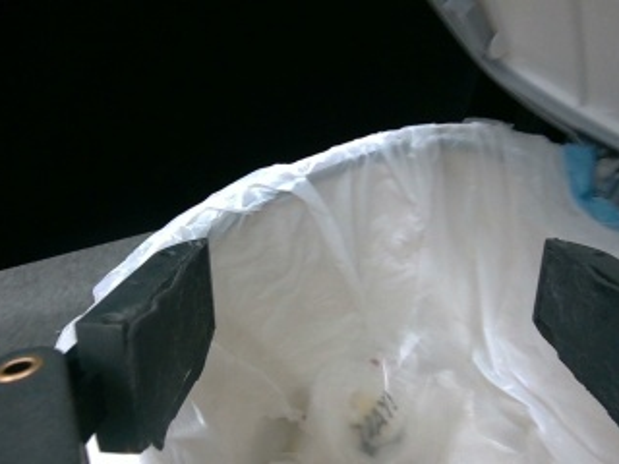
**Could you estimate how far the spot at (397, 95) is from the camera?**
roughly 111.5 centimeters

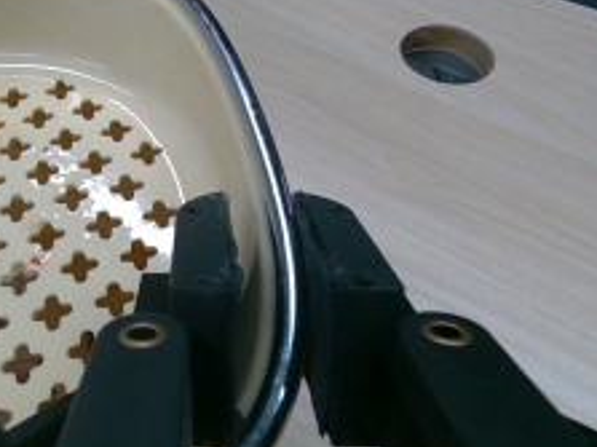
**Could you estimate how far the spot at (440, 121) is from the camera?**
roughly 29.7 centimeters

